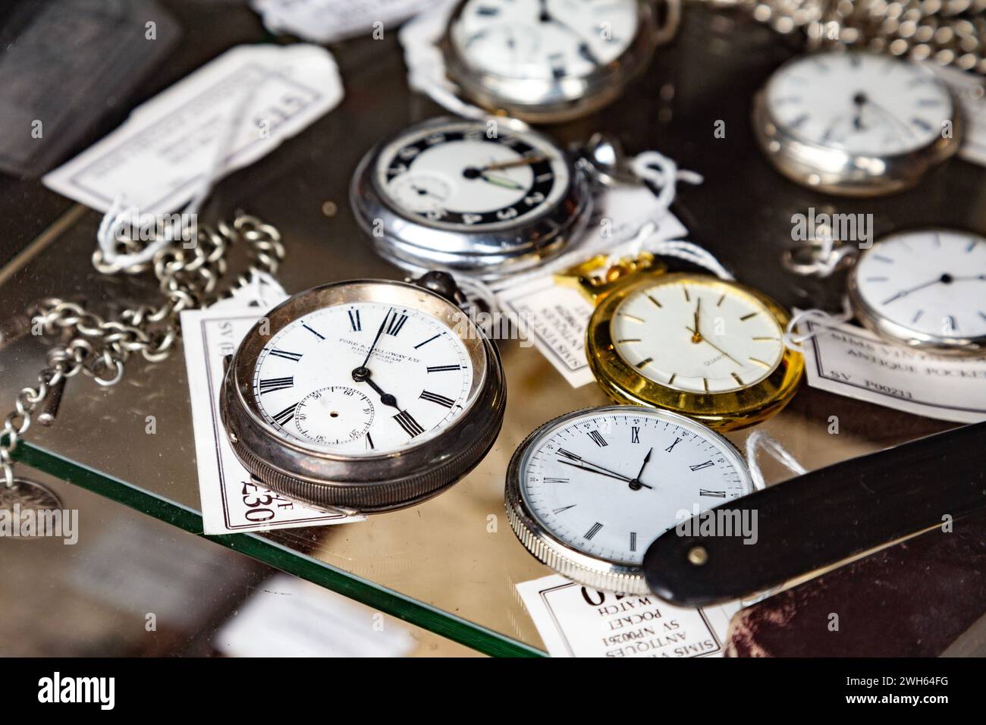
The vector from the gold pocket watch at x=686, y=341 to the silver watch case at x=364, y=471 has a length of 7.4 centimetres.
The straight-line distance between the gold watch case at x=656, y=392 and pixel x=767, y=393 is 2.2 centimetres.
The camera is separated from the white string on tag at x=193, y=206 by 42.7 centimetres.
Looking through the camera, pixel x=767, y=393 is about 37.6 centimetres away.
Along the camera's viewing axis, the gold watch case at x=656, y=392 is 37.4 centimetres out.
